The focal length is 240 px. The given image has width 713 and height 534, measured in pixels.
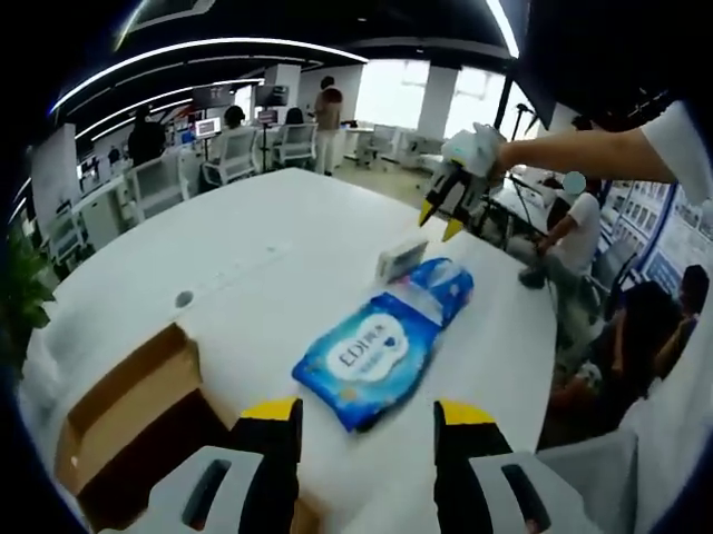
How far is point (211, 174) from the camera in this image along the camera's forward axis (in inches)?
73.50

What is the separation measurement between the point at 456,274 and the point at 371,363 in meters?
0.223

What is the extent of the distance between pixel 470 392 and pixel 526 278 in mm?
392

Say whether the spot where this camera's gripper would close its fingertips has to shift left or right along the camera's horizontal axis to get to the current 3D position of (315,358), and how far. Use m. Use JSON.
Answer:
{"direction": "left", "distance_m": 0.059}

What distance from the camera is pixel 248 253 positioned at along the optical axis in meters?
0.456

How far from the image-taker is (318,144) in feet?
9.417

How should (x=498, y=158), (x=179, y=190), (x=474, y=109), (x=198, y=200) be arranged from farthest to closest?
(x=474, y=109) > (x=179, y=190) > (x=198, y=200) > (x=498, y=158)

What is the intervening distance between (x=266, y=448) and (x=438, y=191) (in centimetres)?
40.5

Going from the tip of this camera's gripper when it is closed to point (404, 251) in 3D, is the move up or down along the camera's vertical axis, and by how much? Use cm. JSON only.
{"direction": "up", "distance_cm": 12.3}

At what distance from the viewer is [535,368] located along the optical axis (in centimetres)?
32.6

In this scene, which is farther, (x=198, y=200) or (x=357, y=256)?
(x=198, y=200)

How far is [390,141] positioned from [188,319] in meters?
4.669

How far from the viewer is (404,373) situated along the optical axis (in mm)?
261

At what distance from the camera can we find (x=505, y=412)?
267 millimetres

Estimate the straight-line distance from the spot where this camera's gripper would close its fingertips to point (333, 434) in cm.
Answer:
16.2

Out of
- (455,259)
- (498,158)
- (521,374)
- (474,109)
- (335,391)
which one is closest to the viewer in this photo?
(335,391)

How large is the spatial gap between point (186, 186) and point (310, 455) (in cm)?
216.8

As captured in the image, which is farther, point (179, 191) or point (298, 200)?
point (179, 191)

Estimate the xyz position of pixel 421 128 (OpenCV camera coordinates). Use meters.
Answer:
(1.052, -3.225, 3.716)

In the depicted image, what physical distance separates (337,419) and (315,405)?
0.031m

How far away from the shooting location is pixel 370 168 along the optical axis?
406.2 cm

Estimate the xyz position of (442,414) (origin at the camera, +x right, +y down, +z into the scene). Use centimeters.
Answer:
(3.3, 5.4, 9.1)

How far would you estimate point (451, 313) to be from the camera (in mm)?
379

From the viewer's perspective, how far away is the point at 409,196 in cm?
309.4

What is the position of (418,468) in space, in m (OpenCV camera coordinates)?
(0.058, 0.202, 0.211)

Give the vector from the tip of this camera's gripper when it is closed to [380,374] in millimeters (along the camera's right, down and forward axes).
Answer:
(17, 42, 131)

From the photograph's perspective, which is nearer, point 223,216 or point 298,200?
point 223,216
